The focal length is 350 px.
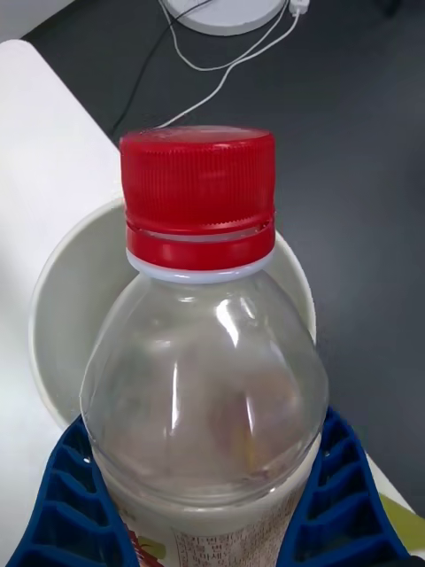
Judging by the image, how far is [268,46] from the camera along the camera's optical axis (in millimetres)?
1443

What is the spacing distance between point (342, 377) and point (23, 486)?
0.988 metres

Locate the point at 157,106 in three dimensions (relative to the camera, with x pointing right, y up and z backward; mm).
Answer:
(-212, 734, -1414)

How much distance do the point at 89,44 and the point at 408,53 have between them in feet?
4.401

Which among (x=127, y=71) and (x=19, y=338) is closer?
(x=19, y=338)

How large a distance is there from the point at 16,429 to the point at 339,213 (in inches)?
47.12

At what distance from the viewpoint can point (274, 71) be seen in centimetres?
141.7

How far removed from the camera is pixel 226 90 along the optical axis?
1408mm

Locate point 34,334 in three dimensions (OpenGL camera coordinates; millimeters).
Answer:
(-129, -35, -255)

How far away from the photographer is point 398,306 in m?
1.201

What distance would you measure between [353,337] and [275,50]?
3.954 feet

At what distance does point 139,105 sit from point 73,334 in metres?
1.371

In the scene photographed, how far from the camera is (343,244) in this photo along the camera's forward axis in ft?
4.117

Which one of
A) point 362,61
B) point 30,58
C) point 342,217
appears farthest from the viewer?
point 362,61

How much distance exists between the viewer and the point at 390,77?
1.393 metres

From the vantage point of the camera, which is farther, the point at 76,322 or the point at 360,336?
the point at 360,336

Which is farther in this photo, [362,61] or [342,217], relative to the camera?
[362,61]

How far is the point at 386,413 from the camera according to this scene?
1.128 m

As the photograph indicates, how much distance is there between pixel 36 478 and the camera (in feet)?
1.468

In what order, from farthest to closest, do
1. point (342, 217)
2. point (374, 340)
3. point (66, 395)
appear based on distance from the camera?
point (342, 217) > point (374, 340) > point (66, 395)

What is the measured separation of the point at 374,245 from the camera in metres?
1.250

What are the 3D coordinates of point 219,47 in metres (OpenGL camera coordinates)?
(0.043, 1.007, -1.451)

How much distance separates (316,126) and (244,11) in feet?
1.888
